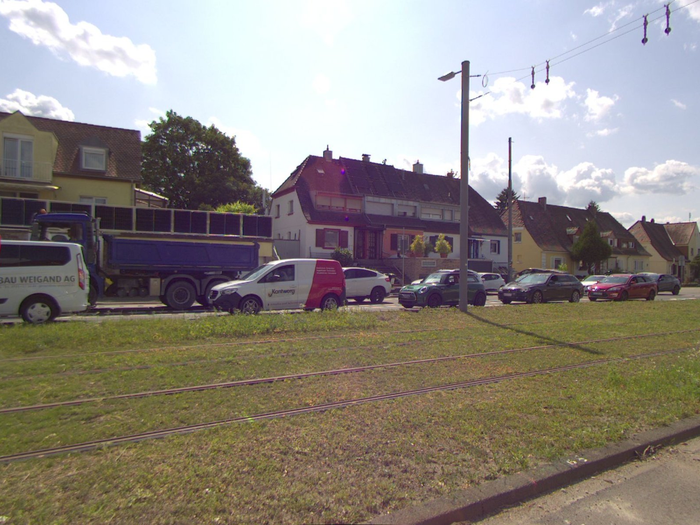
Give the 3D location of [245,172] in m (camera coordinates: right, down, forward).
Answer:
(-10.61, -8.80, 43.76)

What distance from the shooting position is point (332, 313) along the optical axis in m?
12.0

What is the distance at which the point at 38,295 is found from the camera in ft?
33.5

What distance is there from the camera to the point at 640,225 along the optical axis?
215ft

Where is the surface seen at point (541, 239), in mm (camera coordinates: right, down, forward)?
(21470, -2483, 48178)

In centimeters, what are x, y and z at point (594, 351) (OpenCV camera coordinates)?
(468, 164, 823)

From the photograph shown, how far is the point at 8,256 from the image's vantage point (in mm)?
9910

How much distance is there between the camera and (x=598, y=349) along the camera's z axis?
855cm

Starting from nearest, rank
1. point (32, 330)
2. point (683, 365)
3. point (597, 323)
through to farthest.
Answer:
1. point (683, 365)
2. point (32, 330)
3. point (597, 323)

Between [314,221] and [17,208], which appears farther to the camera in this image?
[314,221]

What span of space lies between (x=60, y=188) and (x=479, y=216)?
35279 mm

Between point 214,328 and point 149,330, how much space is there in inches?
51.7

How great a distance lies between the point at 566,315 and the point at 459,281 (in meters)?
3.61

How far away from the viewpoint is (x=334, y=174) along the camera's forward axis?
37672mm

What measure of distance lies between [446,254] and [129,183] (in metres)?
22.3

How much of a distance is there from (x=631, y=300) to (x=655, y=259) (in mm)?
53397

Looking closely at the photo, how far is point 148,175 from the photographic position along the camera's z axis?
4030 centimetres

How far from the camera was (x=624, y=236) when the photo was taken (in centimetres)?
5757

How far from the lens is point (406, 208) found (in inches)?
1535

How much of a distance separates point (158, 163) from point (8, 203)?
75.1ft

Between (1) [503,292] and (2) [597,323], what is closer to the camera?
(2) [597,323]

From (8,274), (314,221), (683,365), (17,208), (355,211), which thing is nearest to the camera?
(683,365)

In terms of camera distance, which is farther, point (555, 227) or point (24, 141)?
point (555, 227)
